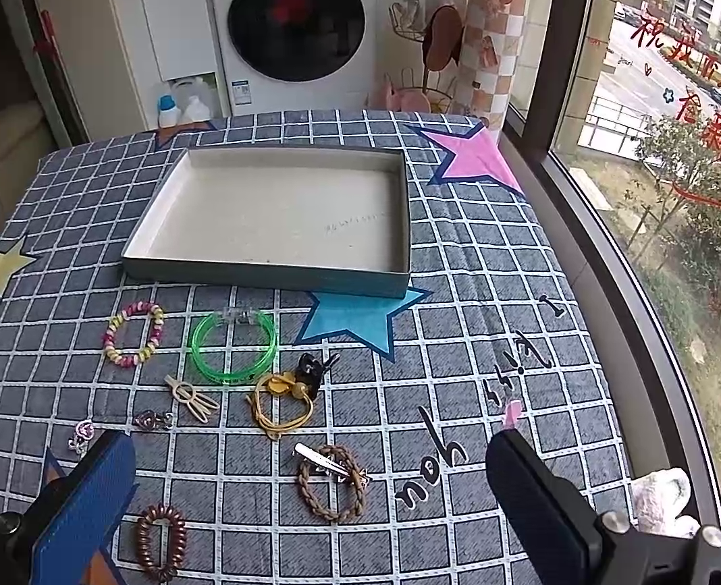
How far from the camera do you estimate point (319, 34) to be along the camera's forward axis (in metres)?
1.306

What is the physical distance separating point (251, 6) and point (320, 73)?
0.379 metres

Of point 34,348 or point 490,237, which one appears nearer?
point 34,348

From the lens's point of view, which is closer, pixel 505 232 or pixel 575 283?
pixel 505 232

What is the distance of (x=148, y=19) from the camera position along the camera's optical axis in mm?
1164

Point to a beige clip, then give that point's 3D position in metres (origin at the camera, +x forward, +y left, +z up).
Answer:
(192, 397), at (0.318, 0.139, -0.087)

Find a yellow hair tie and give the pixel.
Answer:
(281, 404)

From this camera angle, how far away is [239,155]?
0.514 metres

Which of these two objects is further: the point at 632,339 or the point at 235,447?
the point at 632,339

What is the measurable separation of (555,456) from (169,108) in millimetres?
1598

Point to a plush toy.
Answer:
[657,500]

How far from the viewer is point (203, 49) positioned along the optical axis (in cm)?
131.8

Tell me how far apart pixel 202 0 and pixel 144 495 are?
1.571 metres

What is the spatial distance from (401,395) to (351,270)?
11.8cm

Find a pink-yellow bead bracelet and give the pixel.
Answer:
[133,333]

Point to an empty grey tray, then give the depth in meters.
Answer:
[266, 276], 0.384 meters

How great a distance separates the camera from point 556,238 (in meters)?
1.208

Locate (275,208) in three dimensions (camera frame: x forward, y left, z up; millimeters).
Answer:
(469, 97, 98)

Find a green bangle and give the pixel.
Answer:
(233, 355)

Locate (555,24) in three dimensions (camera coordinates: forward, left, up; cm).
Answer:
(96.9, -61.7, 81.3)

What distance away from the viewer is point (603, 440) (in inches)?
12.25

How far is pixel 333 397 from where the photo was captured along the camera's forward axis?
332 mm

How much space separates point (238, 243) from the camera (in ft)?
1.414
